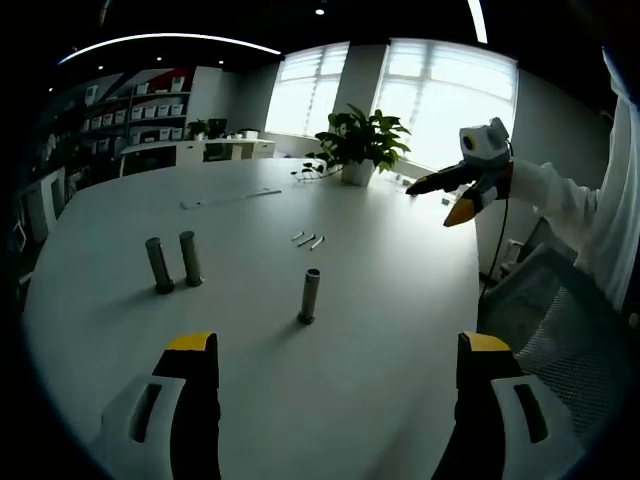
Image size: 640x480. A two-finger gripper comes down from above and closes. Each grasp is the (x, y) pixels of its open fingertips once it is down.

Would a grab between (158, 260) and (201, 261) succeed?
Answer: No

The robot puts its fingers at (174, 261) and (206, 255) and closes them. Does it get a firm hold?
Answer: Yes

